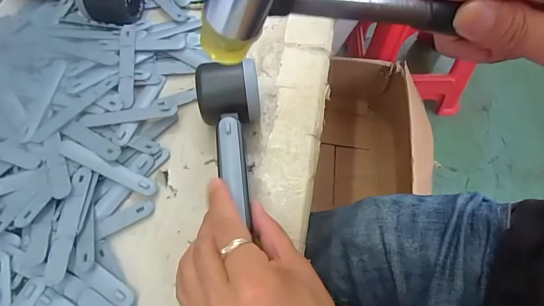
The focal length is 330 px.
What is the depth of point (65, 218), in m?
0.27
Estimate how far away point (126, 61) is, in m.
0.34
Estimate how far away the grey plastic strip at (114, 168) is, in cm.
29.4
